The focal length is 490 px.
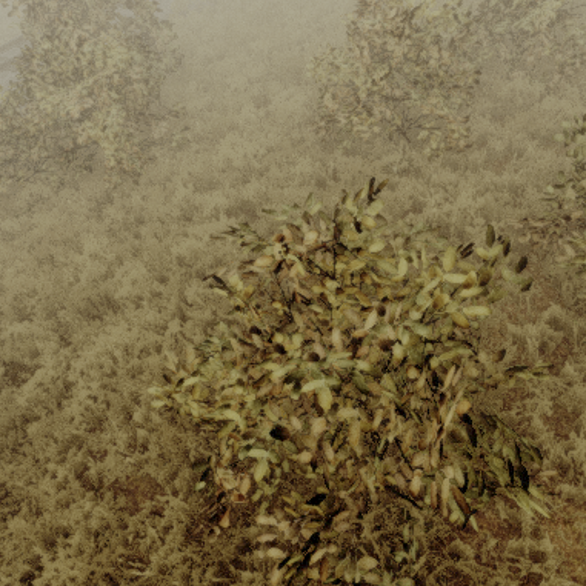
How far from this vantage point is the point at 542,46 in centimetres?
865

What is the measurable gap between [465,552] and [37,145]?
8827 mm

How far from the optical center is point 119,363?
630 cm

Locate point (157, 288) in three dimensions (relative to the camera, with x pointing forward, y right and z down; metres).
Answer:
(7.12, -1.99, -0.10)

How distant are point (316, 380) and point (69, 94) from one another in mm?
7395

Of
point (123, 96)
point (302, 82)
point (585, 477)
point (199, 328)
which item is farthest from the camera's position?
point (302, 82)

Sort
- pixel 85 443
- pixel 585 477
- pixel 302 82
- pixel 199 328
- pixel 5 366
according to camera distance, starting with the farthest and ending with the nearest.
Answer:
pixel 302 82 → pixel 5 366 → pixel 199 328 → pixel 85 443 → pixel 585 477

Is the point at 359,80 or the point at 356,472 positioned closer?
the point at 356,472

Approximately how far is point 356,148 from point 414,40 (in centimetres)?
211

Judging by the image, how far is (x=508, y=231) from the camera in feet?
20.8

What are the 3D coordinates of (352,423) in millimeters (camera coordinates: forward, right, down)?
(2800, 317, 694)

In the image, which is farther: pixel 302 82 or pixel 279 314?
pixel 302 82

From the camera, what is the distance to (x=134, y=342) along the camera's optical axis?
6.29 meters

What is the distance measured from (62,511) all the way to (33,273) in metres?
3.93

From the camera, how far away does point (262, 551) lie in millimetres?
3586

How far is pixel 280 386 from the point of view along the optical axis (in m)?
3.59

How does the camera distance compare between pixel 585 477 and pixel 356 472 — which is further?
pixel 585 477

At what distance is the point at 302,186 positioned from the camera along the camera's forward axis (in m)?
7.71

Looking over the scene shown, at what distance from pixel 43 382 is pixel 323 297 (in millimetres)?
4288

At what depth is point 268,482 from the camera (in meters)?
5.22

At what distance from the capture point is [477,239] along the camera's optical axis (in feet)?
20.7

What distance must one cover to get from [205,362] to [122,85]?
7134 mm

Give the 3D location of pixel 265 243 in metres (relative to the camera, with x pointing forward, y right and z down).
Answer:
(3.92, -0.23, -0.41)
